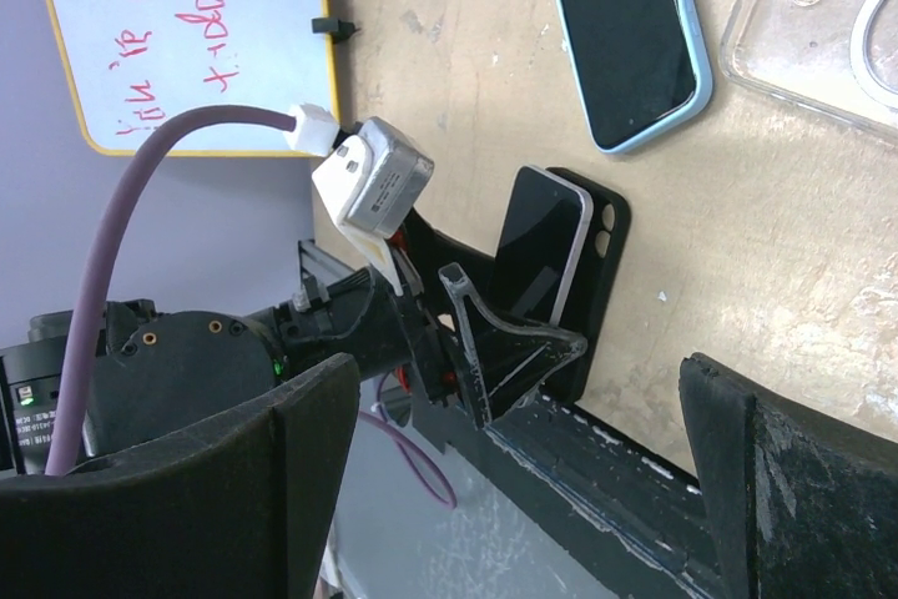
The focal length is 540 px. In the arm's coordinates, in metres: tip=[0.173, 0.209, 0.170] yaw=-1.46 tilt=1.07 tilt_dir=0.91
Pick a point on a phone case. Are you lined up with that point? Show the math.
Phone case: pixel (619, 149)
Where the gripper would land if it went straight down: (801, 292)
Error right in the picture ≈ -0.098 m
Error up in the picture ≈ 0.065 m
Picture right, in the arm's axes = (cos(yaw), sin(yaw)) = (cos(-1.46), sin(-1.46)) = (0.111, -0.994)
Picture up, in the arm's axes = (-sin(yaw), cos(yaw)) = (0.994, 0.111)
Move = error right · picture right + error up · picture up = -0.098 · (0.111, -0.994) + 0.065 · (0.994, 0.111) = (0.054, 0.105) m
New position = tip + move = (0.173, 0.209) + (0.054, 0.105) = (0.227, 0.314) m
Length of the move = √(0.054² + 0.105²) = 0.118 m
Lined up (within 0.02 m)? 0.118 ≥ 0.02, so no
